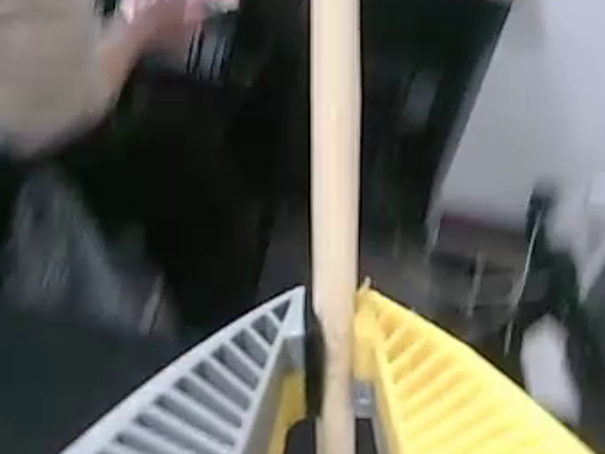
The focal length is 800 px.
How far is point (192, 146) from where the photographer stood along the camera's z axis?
1.075 metres

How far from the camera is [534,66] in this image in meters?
1.647

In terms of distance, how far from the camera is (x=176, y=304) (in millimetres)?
1204

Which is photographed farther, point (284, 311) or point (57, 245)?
point (57, 245)

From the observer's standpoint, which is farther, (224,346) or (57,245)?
(57,245)

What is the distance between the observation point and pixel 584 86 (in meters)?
1.630

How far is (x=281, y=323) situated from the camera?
12.1 centimetres

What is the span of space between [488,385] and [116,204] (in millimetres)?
988

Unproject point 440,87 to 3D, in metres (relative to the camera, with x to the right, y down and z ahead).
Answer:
(0.298, -0.301, 1.699)

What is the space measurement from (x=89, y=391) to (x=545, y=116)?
4.550 ft

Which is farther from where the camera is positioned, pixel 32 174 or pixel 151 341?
pixel 32 174

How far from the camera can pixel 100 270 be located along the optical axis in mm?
984

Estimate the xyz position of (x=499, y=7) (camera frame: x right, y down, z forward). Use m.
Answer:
(0.395, -0.440, 1.561)

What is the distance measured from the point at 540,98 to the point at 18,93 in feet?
3.926

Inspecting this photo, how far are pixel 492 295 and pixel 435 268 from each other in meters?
0.134

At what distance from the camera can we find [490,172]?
1.790 m

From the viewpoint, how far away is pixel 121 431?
9.6 centimetres
